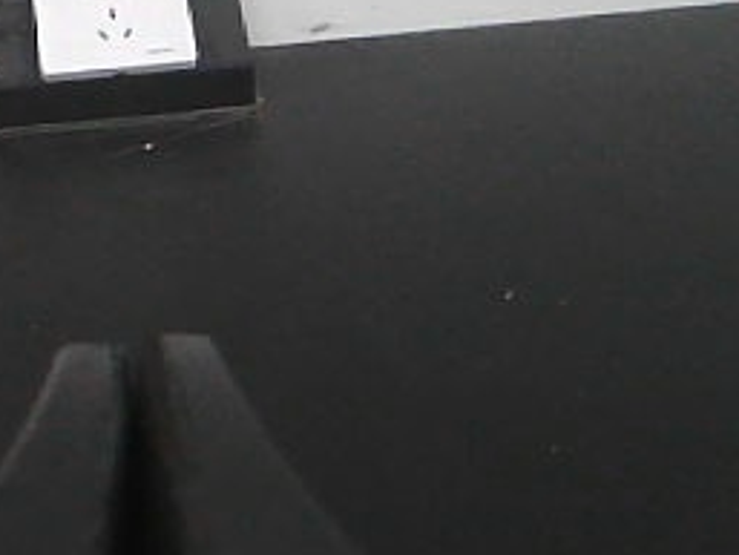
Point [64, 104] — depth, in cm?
The camera is 72.4 centimetres from point [64, 104].
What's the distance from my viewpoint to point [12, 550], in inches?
It's 3.3 inches away.
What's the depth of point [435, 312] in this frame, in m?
0.576 metres or so.
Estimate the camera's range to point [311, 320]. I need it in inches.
It's 22.3 inches away.
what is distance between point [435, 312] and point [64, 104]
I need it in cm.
Roughly 25.6 centimetres.
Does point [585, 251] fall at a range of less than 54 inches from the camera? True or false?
True
